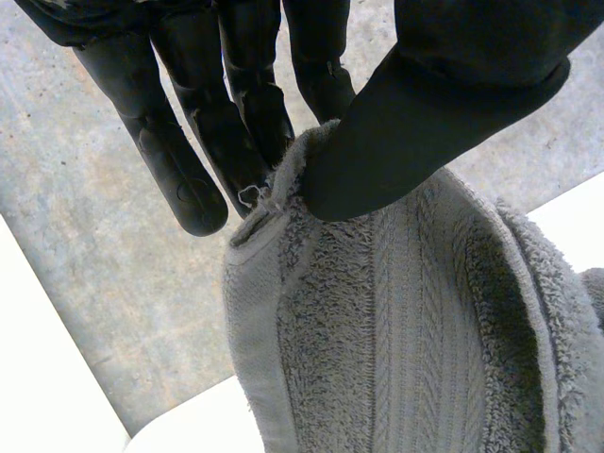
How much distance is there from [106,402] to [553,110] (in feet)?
3.362

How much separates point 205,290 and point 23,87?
45.7 cm

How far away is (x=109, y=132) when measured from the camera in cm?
63.5

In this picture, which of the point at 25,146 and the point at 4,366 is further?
the point at 25,146

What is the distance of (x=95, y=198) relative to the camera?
0.636 metres

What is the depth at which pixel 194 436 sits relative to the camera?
533 mm

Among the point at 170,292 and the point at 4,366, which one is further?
the point at 170,292

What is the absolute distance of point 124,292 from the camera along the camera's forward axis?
2.130 ft

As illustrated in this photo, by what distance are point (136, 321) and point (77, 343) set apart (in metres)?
0.105

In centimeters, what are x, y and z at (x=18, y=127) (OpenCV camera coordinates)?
(-47.6, -17.0, 61.4)

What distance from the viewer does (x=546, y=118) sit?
0.762 m

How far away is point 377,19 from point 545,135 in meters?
0.421

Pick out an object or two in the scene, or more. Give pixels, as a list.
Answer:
- towel (406, 322)

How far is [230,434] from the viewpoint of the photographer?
1.615 feet

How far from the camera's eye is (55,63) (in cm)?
61.9

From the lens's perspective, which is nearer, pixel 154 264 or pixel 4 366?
pixel 4 366

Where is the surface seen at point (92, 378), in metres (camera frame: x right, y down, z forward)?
(-0.359, 0.255, 0.627)

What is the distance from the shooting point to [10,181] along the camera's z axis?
616mm
